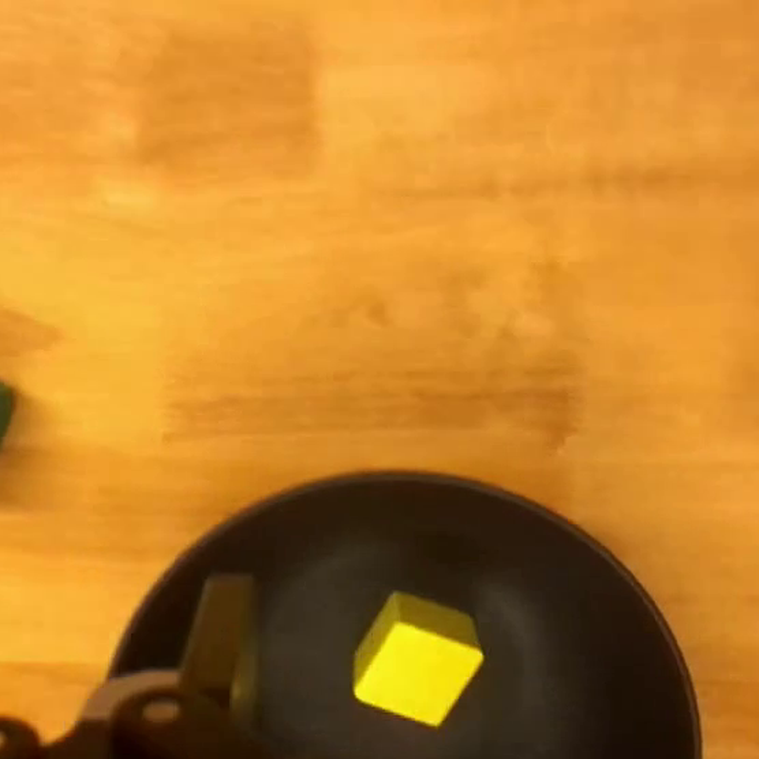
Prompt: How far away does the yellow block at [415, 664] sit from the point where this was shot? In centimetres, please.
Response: 31.4 cm.

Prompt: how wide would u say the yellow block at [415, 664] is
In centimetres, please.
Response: 3.6 cm.

